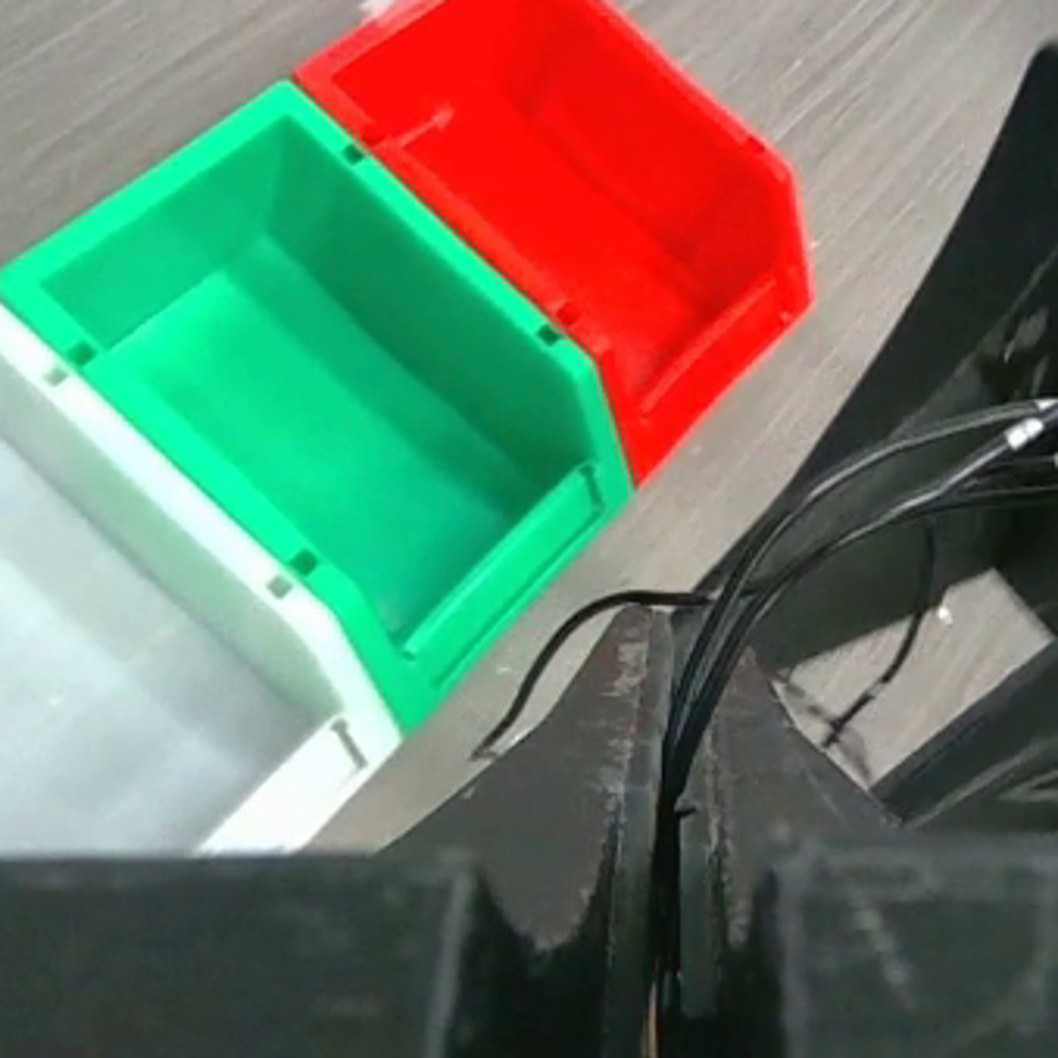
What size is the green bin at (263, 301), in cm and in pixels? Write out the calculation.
Physical size ≈ 18.1 cm
Opposite edges: (150, 173), (538, 588)
Size in the image = sqrt((538 - 150)^2 + (588 - 173)^2) = 568 px
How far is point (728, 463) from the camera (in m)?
0.546
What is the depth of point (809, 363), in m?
0.578
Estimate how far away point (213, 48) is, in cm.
53.1
